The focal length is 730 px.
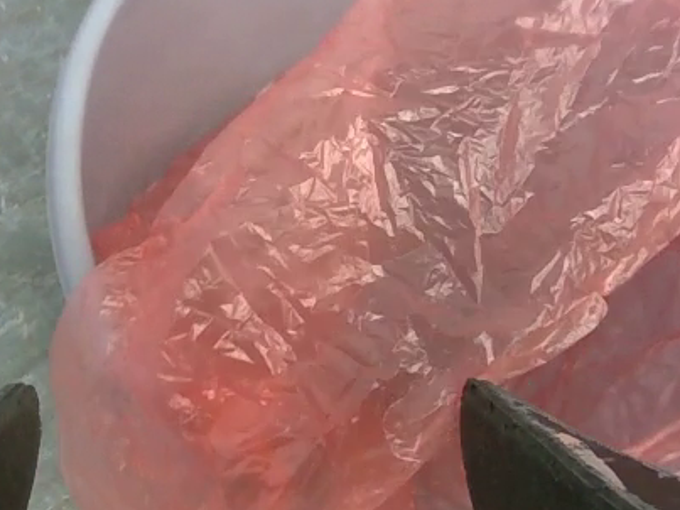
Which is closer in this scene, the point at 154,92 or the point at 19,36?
the point at 154,92

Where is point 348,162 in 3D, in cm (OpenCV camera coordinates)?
(0.1, -2.0, 16.5)

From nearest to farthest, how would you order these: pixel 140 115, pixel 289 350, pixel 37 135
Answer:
pixel 289 350, pixel 140 115, pixel 37 135

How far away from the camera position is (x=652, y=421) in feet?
0.79

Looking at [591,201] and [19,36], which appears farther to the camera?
[19,36]

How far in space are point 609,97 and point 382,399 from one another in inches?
3.25

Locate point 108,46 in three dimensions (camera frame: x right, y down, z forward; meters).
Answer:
(-0.065, -0.058, 0.203)

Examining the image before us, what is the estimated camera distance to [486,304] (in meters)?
0.16

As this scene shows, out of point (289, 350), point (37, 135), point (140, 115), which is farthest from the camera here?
point (37, 135)

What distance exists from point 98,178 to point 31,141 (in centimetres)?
28.9

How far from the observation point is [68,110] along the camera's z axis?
188 millimetres

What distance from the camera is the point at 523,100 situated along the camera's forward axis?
0.17m

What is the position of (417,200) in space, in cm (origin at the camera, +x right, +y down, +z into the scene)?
(1.6, -1.2, 16.4)

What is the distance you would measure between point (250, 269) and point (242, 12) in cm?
14.5

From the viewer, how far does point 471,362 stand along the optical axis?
0.532ft

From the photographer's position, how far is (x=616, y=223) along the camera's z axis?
16.3 cm

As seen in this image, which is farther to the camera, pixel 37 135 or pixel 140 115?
pixel 37 135

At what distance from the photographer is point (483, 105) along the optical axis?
0.549ft

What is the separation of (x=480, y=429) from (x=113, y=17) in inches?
5.84

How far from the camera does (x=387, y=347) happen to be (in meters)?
0.16

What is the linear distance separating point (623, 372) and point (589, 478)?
182mm

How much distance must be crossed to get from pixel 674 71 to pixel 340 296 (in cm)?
8.7

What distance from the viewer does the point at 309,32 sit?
0.31 meters
